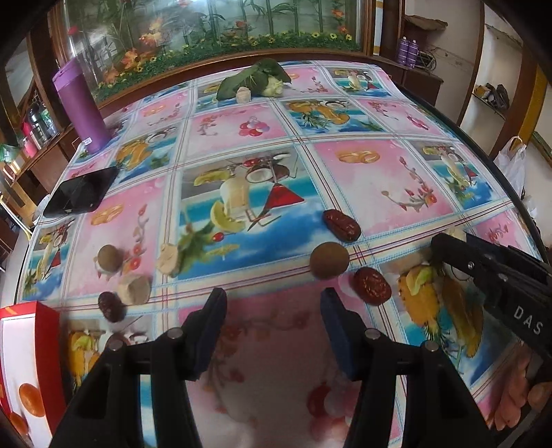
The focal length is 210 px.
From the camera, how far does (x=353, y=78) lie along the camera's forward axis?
353 millimetres

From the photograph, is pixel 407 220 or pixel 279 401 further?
pixel 407 220

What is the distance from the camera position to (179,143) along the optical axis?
24.5 centimetres

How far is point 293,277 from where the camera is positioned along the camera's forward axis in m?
0.139

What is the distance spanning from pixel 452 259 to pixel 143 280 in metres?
0.215

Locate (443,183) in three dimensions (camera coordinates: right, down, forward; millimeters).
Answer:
(199, -64, 183)

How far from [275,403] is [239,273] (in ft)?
0.291

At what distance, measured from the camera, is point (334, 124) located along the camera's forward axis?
0.246m

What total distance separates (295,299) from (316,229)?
0.057 metres

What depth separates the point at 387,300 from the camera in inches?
4.89

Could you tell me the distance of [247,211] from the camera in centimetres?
17.2

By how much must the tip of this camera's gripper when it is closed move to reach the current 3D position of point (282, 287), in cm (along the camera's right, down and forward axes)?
(0.7, -0.2, 0.5)

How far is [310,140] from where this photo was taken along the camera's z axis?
0.223 meters

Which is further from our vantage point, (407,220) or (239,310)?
(407,220)

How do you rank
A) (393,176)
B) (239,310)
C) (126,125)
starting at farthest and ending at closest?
(126,125), (393,176), (239,310)

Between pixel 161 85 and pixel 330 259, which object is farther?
pixel 161 85

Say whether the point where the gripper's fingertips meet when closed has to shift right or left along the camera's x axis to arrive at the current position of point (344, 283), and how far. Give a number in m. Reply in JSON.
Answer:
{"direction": "right", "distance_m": 0.048}

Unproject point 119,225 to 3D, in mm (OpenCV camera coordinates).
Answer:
(-155, -12, 175)

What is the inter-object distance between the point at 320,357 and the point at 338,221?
0.093 meters

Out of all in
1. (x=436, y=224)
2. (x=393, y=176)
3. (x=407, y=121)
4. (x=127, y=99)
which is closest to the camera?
(x=436, y=224)

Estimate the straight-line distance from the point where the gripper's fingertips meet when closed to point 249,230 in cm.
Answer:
5.3

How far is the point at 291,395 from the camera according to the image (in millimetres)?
97

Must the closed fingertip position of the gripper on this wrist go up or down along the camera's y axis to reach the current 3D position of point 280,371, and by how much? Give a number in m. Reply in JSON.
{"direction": "down", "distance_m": 0.043}

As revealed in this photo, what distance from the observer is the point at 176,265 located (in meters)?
0.137

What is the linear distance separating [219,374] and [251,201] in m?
0.134

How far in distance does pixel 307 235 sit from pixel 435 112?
45.1 cm

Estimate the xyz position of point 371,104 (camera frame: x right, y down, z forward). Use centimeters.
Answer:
(17.8, -23.9, 29.6)
